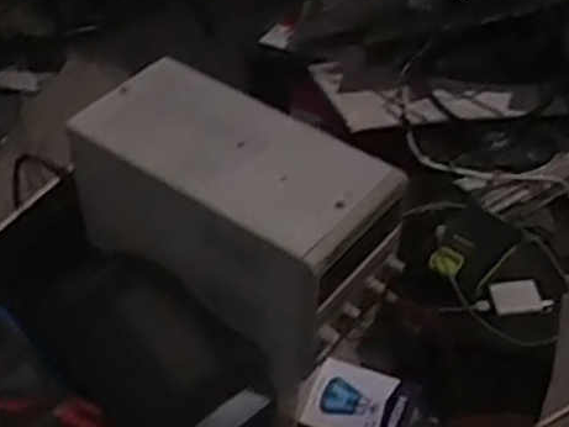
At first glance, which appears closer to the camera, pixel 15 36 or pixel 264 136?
pixel 264 136

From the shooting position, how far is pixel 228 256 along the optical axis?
649mm

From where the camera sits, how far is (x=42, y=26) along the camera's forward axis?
5.703ft

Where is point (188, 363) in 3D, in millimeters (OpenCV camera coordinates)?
(-77, 120, 667)

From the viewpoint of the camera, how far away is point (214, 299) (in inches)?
27.78

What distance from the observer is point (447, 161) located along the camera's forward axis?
1077 millimetres

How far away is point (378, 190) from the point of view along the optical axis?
2.145ft

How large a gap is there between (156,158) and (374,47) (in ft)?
1.74

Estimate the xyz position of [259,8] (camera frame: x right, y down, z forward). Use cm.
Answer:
(-3.9, -32.6, 133.9)

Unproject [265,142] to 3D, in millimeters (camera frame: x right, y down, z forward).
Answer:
(-15, -58, 683)

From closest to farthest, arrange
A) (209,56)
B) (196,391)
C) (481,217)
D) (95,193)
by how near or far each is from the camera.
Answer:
(196,391) → (95,193) → (481,217) → (209,56)

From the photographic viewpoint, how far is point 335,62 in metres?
1.17

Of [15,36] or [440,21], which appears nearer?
[440,21]

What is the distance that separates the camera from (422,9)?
1.05 metres

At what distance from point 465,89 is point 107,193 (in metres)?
0.56

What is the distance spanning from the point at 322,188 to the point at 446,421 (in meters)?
0.40

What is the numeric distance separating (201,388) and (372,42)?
619 millimetres

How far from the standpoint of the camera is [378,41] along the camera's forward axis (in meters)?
1.11

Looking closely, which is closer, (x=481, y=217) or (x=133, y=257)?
(x=133, y=257)

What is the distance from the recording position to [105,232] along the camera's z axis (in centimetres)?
75.6

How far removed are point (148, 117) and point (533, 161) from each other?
57.2 cm

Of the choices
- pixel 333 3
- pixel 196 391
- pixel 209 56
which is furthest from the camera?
pixel 209 56

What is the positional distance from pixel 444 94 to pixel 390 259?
0.43 meters
